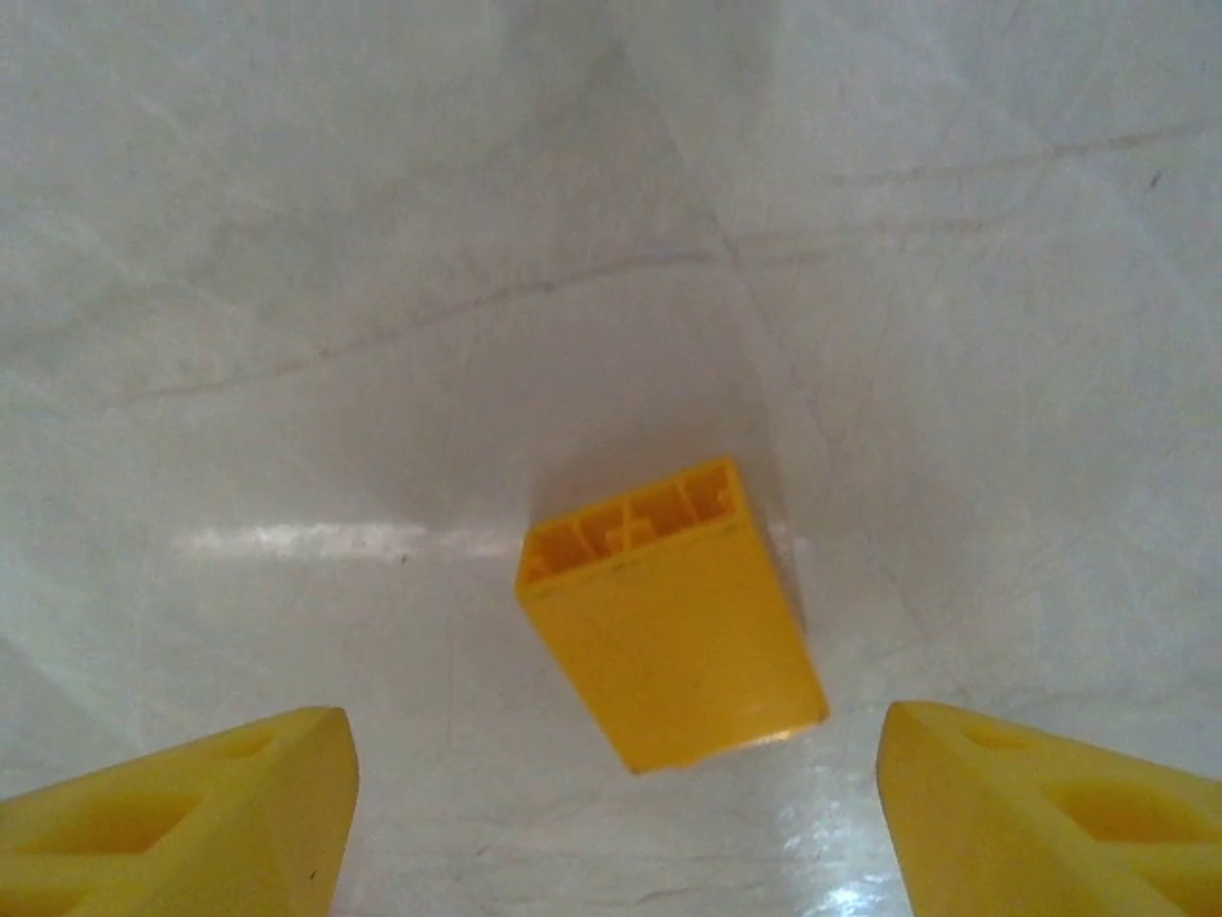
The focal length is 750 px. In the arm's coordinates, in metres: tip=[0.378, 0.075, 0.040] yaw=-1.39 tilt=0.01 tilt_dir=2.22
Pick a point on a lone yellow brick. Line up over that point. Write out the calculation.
Lone yellow brick: pixel (669, 619)
Where the gripper would land: (614, 680)
Gap right in the image ≈ 0.007 m
Gap up in the image ≈ 0.011 m
Image right, in the arm's axes = (cos(yaw), sin(yaw)) = (cos(-1.39), sin(-1.39)) = (0.180, -0.984)
Image up, in the arm's axes = (-sin(yaw), cos(yaw)) = (0.984, 0.180)
Move = gap right × image right + gap up × image up = 0.007 × (0.180, -0.984) + 0.011 × (0.984, 0.180) = (0.012, -0.005) m
New position = tip + move = (0.378, 0.075) + (0.012, -0.005) = (0.390, 0.070) m
Length of the move = √(0.012² + (-0.005)²) = 0.013 m
Already lined up (within 0.02 m)? 0.013 < 0.02, so yes
